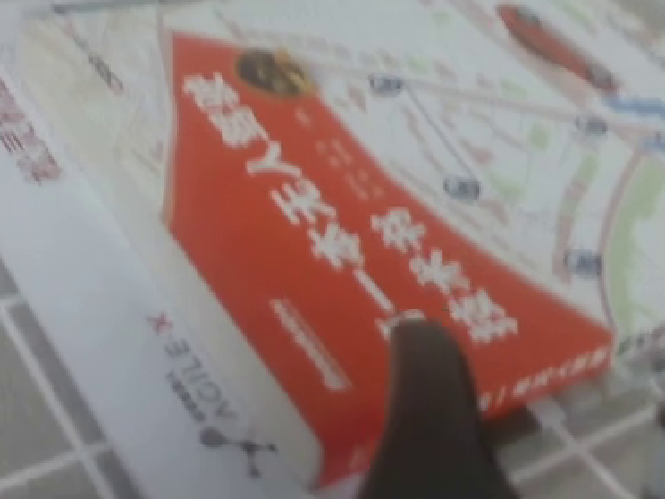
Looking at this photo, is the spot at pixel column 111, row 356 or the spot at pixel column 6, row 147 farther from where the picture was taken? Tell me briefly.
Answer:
The spot at pixel column 6, row 147 is the more distant one.
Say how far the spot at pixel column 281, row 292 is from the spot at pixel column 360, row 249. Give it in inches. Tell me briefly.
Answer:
That's roughly 1.2 in.
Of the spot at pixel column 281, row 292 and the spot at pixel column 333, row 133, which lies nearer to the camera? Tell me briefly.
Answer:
Should be the spot at pixel column 281, row 292.
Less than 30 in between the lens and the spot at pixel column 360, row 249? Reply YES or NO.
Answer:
YES
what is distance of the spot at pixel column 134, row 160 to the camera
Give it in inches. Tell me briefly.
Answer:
Roughly 11.6 in.
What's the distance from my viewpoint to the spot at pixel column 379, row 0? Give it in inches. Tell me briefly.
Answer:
I'd say 15.7 in.
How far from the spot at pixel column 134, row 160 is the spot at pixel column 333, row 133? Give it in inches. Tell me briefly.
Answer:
About 2.5 in apart.
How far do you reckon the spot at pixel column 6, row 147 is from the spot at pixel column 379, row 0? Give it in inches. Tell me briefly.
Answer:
About 6.2 in, straight-line.
